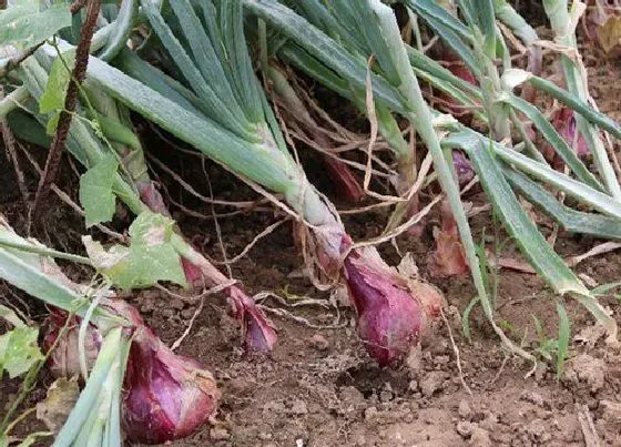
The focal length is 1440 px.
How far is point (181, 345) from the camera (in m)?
1.019
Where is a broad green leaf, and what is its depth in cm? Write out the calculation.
Position in the image: (522, 224)
Endpoints: (468, 146), (582, 294)
Apparent span = √((582 − 468)² + (294 − 146)²) = 187 px
True span ≈ 12.7 cm
Distance from the camera = focal length × true span ÷ apparent span = 1440 × 12.7 ÷ 187 = 97.8 cm
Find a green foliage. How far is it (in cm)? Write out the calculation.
Position in the image: (140, 255)
Endpoints: (93, 264), (174, 249)
Apparent span = √((174 − 93)² + (264 − 249)²) = 82 px
True span ≈ 5.0 cm
Distance from the camera = focal length × true span ÷ apparent span = 1440 × 5.0 ÷ 82 = 87.8 cm
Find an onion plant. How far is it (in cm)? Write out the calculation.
Position in the image: (129, 184)
Endpoints: (24, 62), (271, 348)
Apparent span = √((271 − 24)² + (348 − 62)²) = 378 px
True span ≈ 26.8 cm
Distance from the camera = focal length × true span ÷ apparent span = 1440 × 26.8 ÷ 378 = 102.1 cm
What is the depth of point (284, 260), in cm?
112.4
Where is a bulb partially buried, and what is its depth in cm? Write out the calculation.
Position in the image: (388, 306)
Endpoints: (357, 250), (410, 347)
Apparent span = √((410 − 357)² + (347 − 250)²) = 111 px
True span ≈ 7.7 cm
Distance from the camera = focal length × true span ÷ apparent span = 1440 × 7.7 ÷ 111 = 99.9 cm
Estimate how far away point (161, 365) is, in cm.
93.3
